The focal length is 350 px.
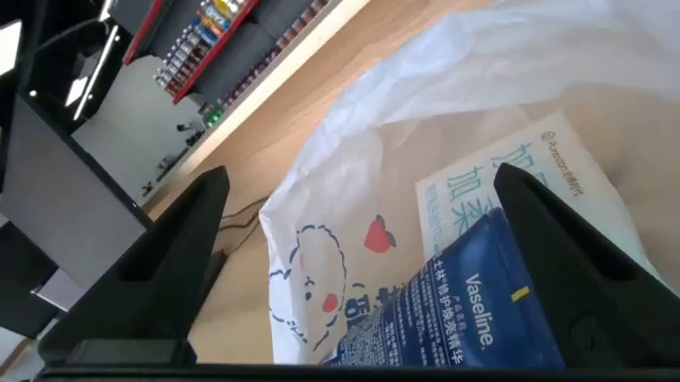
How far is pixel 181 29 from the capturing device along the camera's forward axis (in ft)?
6.851

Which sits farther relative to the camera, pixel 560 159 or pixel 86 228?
pixel 86 228

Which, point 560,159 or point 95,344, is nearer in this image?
point 95,344

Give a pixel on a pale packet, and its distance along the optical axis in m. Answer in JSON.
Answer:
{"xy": [553, 168], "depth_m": 0.167}

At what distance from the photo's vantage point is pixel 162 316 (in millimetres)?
77

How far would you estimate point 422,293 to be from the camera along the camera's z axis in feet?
0.561

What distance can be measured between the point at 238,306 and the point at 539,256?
49.6 cm

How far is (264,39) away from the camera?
215.0 cm

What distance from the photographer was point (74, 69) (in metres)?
4.464

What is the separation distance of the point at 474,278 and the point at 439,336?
1.18 inches

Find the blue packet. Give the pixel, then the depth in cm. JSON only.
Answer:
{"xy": [468, 313], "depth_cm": 14.7}

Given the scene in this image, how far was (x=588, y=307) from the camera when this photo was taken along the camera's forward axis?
78mm

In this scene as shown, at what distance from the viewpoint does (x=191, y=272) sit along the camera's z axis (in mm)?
93

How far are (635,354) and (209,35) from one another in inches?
92.40

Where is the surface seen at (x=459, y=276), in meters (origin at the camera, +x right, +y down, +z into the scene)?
(0.054, 0.039, 0.159)

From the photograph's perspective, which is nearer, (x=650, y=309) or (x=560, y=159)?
(x=650, y=309)

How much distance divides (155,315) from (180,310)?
0.040 feet

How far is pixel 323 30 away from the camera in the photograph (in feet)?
1.265

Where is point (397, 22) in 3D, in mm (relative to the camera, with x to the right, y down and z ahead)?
(72, -208, 431)
